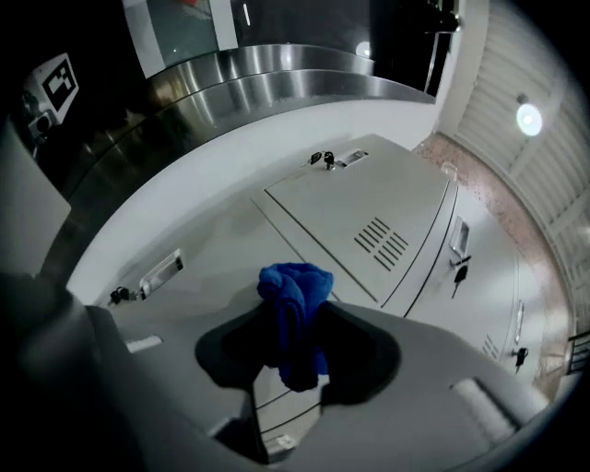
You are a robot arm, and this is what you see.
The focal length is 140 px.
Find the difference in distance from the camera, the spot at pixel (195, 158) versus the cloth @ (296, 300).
12.3 cm
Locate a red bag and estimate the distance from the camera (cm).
no red bag in this image
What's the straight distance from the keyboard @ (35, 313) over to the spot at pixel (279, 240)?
not found
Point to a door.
(207, 254)
